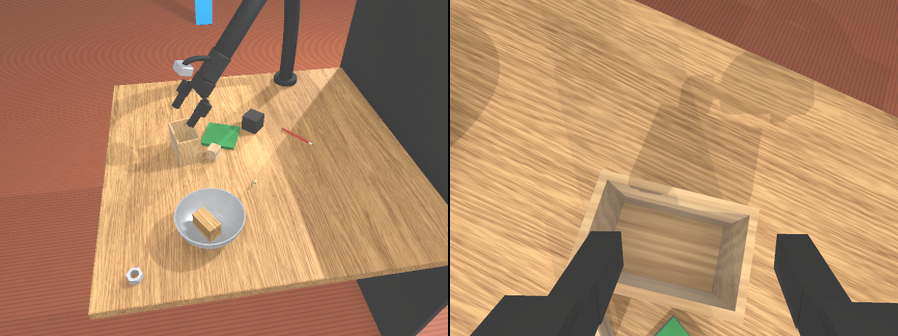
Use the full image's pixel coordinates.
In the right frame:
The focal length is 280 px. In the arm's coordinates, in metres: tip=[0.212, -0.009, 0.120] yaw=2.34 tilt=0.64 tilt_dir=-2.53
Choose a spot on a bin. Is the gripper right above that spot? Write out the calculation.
Bin: at (675, 244)
Where the gripper would land if lowered straight down: (681, 252)
Gap right in the image ~ -0.005 m
Gap up in the image ~ 0.006 m
Image right, in the arm's axes = (cos(yaw), sin(yaw)) = (cos(2.34), sin(2.34)) = (-0.696, 0.718)
Image up, in the arm's axes = (-sin(yaw), cos(yaw)) = (-0.718, -0.696)
Move = gap right * image right + gap up * image up = -0.005 * (-0.696, 0.718) + 0.006 * (-0.718, -0.696) = (-0.001, -0.008) m
Target = tip + move = (0.212, -0.009) + (-0.001, -0.008) = (0.211, -0.017) m
Distance to move = sqrt((-0.001)**2 + (-0.008)**2) = 0.008 m
Lined up (within 0.02 m)? 0.008 < 0.02, so yes
